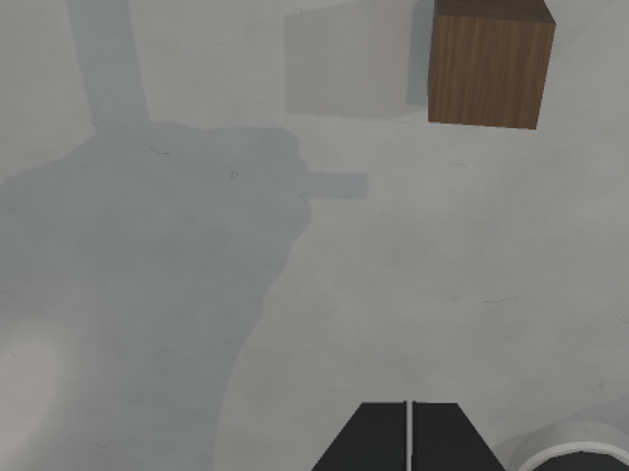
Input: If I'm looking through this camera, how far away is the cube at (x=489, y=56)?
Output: roughly 261mm
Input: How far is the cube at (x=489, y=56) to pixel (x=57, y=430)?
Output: roughly 410mm
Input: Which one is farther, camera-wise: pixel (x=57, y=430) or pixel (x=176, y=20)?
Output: pixel (x=57, y=430)
